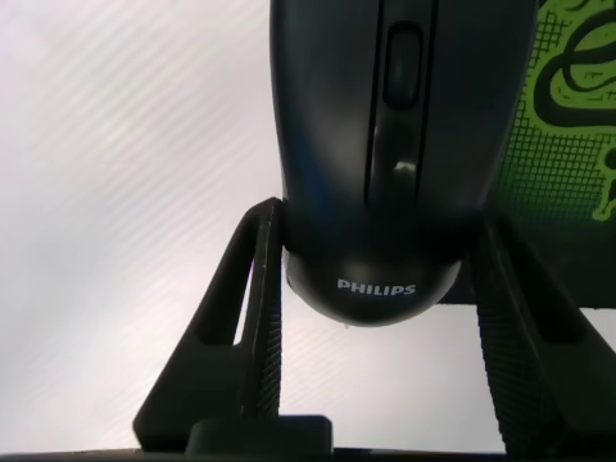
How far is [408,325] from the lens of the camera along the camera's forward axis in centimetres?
22.8

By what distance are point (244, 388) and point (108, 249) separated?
0.16 meters

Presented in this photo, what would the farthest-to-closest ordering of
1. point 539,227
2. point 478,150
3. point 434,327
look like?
1. point 434,327
2. point 539,227
3. point 478,150

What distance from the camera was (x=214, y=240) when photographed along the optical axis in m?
0.20

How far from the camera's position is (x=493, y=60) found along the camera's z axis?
3.29 inches

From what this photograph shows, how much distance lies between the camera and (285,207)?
0.11 meters

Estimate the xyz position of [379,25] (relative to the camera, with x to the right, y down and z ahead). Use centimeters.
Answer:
(1.4, -4.1, 8.1)

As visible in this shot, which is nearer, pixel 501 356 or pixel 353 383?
pixel 501 356

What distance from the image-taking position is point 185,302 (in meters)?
0.22

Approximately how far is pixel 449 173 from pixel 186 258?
5.83 inches

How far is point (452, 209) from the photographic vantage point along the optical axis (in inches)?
3.90

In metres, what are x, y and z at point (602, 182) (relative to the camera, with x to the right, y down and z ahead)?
(0.147, -0.024, 0.195)

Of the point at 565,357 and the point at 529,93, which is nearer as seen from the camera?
the point at 565,357

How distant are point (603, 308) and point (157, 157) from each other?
25.5 cm

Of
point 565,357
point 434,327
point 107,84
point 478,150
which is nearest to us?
point 565,357

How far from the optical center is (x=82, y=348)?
0.742 ft

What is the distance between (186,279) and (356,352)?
0.10m

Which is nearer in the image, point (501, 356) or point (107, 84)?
point (501, 356)

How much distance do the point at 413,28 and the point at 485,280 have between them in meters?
0.06

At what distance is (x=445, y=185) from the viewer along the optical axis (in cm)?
9.5

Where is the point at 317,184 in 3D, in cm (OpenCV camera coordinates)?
(0.3, -1.1, 9.9)

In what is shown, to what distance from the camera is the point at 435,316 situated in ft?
0.74

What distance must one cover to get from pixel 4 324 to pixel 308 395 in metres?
0.16
